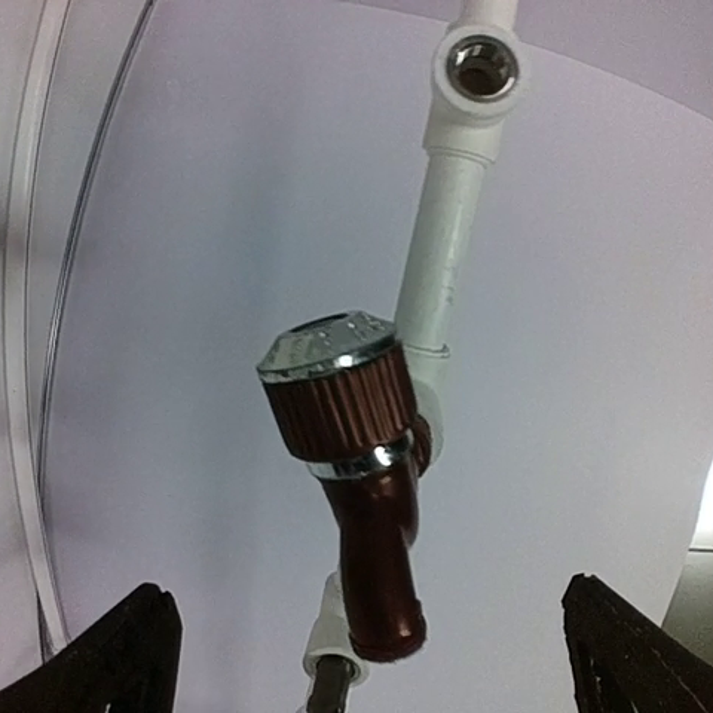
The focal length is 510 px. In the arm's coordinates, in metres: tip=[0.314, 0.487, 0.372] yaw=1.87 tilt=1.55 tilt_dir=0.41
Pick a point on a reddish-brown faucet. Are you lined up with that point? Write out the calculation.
Reddish-brown faucet: pixel (334, 375)
Spot straight below the gripper: left of the picture
Gap right in the picture: about 0.035 m
Gap up in the picture: about -0.037 m
Picture right, in the arm's axes = (cos(yaw), sin(yaw)) = (cos(1.87), sin(1.87)) = (-0.295, 0.956)
Picture up, in the arm's axes = (-sin(yaw), cos(yaw)) = (-0.956, -0.295)
Move = gap right * picture right + gap up * picture up = 0.035 * (-0.295, 0.956) + (-0.037) * (-0.956, -0.295) = (0.025, 0.044) m
Target = tip + move = (0.314, 0.487) + (0.025, 0.044) = (0.339, 0.531) m
Length of the move = sqrt(0.025^2 + 0.044^2) = 0.051 m
Lined up (within 0.02 m)? 0.051 >= 0.02, so no
